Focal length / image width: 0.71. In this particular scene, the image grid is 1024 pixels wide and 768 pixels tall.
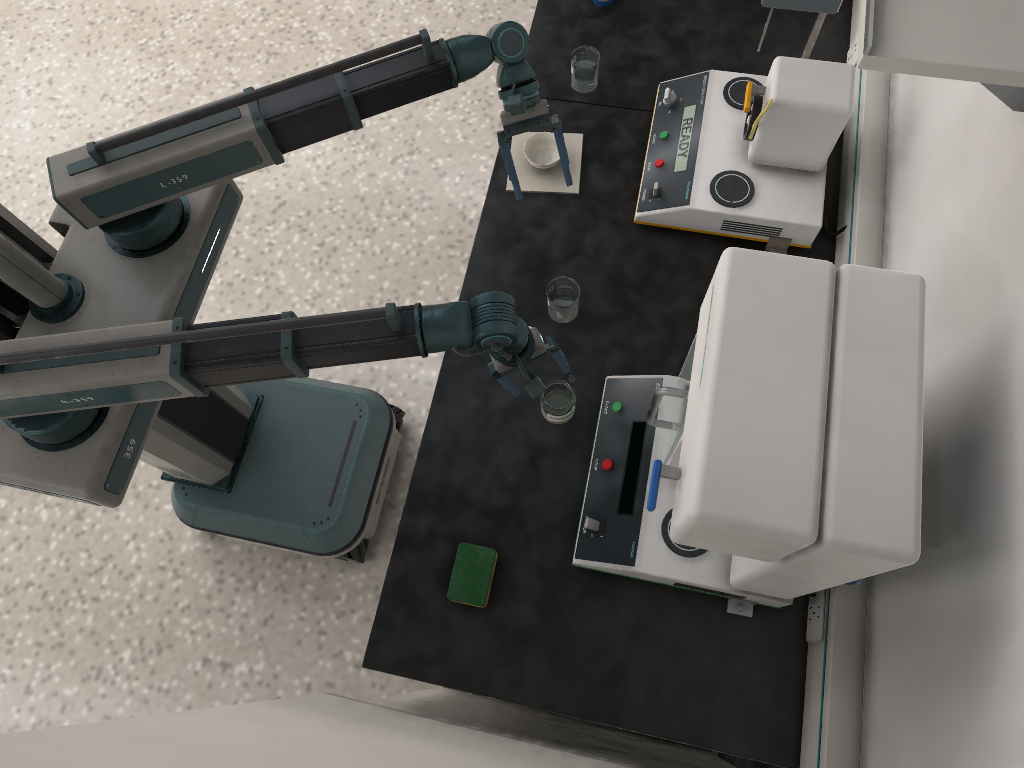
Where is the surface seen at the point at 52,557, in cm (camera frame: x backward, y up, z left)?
(-219.9, -52.1, 137.9)

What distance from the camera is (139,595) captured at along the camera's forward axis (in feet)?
7.028

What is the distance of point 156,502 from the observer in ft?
7.349

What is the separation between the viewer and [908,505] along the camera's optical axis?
0.733 m

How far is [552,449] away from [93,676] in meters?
1.627

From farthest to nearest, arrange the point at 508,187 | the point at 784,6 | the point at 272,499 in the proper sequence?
the point at 272,499, the point at 508,187, the point at 784,6

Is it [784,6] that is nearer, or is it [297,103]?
[297,103]

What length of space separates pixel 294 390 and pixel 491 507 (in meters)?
0.989

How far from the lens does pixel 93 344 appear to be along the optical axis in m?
0.960

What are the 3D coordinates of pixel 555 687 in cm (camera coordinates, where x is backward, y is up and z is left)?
(-117.3, -48.6, -7.0)

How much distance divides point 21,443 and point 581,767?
95.1cm

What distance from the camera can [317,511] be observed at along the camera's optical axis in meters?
1.933

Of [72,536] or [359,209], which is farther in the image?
[359,209]

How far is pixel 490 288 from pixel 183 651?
144.8 cm

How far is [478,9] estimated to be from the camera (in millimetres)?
2878

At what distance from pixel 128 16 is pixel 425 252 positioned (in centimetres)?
171.3

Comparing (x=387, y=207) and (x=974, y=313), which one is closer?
(x=974, y=313)

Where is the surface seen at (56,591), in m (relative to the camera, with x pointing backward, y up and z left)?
(-2.161, -0.612, 1.344)

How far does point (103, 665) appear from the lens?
2.078 meters

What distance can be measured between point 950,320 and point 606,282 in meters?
0.611

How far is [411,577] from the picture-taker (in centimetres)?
124.8

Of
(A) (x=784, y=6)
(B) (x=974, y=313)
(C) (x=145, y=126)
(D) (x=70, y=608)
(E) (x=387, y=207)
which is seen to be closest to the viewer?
(B) (x=974, y=313)

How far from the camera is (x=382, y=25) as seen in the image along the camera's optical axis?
2.879 meters
